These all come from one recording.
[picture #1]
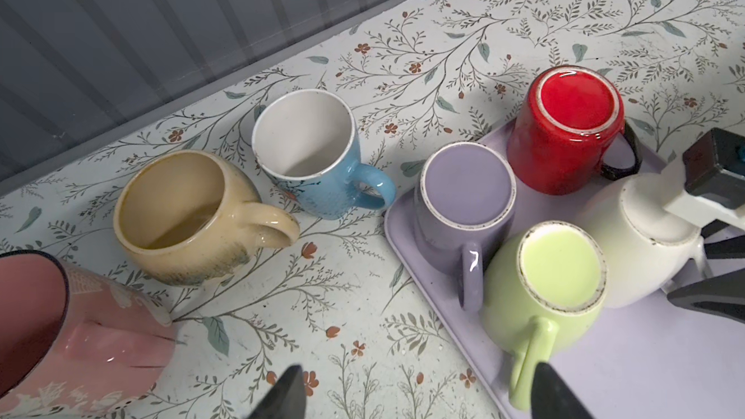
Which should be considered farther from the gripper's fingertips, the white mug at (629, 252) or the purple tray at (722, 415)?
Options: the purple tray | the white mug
the purple tray
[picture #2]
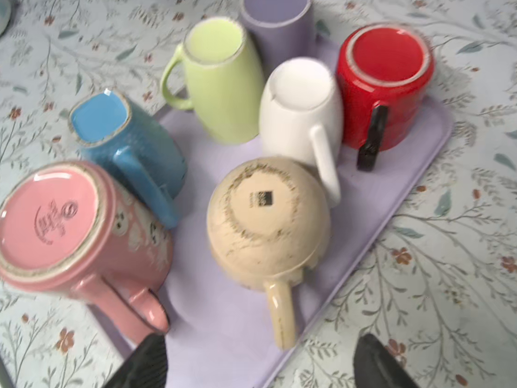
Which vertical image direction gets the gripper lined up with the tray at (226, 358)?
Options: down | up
down
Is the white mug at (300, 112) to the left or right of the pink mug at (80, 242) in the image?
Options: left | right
right
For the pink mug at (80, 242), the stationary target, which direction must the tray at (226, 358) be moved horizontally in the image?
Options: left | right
left
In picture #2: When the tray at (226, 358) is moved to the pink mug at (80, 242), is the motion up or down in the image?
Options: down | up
up
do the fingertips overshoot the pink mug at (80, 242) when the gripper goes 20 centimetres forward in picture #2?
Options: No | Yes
Yes
